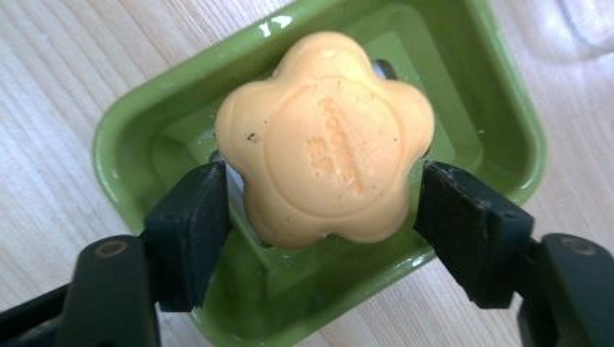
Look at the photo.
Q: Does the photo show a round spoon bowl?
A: no
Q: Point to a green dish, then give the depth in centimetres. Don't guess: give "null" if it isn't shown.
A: (500, 109), 10 centimeters
